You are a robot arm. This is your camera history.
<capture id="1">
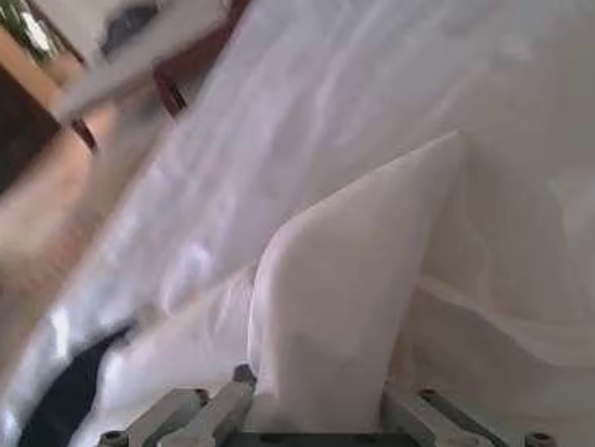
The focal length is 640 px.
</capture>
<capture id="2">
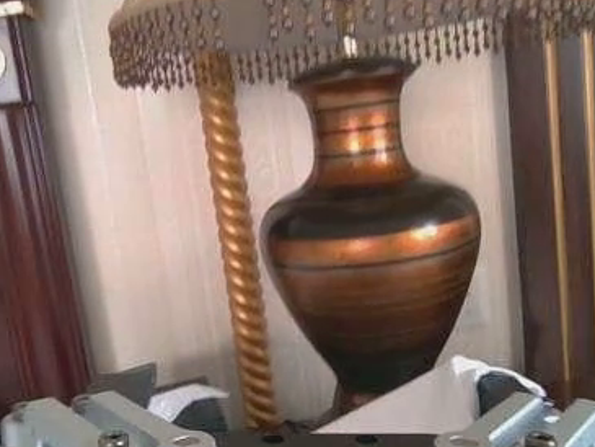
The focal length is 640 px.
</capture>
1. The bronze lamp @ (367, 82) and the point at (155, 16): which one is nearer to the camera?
point at (155, 16)
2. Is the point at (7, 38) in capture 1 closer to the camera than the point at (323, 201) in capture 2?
No
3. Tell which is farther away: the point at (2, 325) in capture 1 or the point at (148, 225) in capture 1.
point at (2, 325) in capture 1
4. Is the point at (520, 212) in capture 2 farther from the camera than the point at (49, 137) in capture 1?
No
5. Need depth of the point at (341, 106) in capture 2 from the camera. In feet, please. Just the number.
1.8
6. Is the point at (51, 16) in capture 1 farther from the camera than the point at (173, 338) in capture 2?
Yes
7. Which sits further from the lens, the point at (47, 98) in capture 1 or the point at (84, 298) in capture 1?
point at (47, 98) in capture 1
